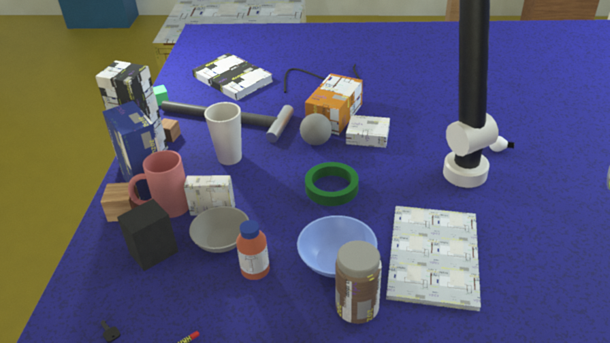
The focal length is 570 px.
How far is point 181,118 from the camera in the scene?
1.300 m

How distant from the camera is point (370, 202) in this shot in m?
1.055

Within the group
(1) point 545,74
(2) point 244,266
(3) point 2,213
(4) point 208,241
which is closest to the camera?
(2) point 244,266

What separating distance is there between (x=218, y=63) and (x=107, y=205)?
0.567m

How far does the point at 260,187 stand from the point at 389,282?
1.099 feet

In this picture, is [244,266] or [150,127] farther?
[150,127]

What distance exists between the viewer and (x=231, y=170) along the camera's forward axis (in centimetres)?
114.5

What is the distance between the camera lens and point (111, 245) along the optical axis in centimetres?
99.6

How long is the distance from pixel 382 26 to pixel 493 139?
0.712 m

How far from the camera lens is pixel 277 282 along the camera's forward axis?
91.7 cm

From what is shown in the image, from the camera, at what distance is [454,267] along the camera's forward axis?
35.89 inches

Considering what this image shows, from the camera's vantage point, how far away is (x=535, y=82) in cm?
135.8

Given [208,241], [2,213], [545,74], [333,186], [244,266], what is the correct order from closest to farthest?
1. [244,266]
2. [208,241]
3. [333,186]
4. [545,74]
5. [2,213]

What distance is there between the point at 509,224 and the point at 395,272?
240mm

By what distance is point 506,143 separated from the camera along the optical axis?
1.140 metres

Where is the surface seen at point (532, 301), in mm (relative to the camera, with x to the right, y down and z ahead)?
(348, 199, 867)

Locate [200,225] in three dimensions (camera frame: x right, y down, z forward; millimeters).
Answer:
(-185, 96, 998)

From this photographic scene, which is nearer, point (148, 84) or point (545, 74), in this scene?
point (148, 84)

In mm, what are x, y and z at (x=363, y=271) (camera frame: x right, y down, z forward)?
(81, 137, 773)

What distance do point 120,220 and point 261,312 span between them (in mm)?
272

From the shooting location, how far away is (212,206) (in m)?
1.030

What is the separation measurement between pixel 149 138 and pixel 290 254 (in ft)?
1.074
